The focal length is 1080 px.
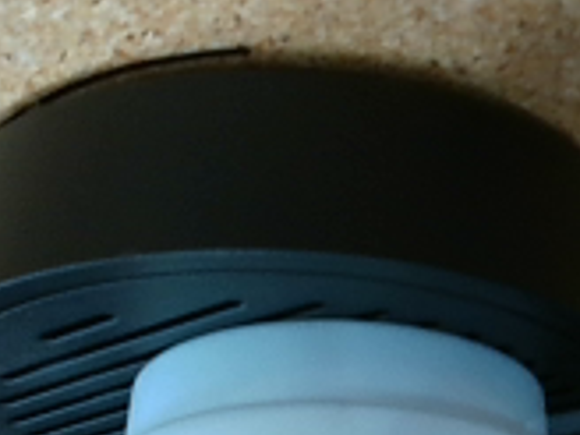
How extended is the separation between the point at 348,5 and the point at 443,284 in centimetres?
3.7

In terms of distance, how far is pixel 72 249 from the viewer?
135 mm

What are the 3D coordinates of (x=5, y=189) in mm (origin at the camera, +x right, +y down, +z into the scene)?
(-38, -4, 149)

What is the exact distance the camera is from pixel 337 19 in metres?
0.137

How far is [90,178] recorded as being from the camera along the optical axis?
0.140m

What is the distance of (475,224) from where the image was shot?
13.5cm

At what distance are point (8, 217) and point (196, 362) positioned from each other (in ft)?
0.101

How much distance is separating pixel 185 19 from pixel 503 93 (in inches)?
1.73

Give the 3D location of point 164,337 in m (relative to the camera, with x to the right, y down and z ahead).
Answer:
(-0.017, 0.017, 0.152)

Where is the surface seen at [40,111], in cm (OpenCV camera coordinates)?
(-3.4, -1.4, 15.2)

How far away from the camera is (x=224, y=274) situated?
13.3cm

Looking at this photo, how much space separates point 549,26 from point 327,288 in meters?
0.043

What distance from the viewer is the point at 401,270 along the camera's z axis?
0.429 ft

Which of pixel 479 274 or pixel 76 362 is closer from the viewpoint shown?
pixel 479 274

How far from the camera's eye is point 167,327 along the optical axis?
14.8 centimetres

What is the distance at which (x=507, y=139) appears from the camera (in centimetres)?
14.4

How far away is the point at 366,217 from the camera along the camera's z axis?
0.429ft

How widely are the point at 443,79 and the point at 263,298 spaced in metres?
0.038

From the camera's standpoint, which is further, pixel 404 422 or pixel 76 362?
pixel 76 362

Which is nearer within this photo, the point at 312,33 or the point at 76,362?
the point at 312,33
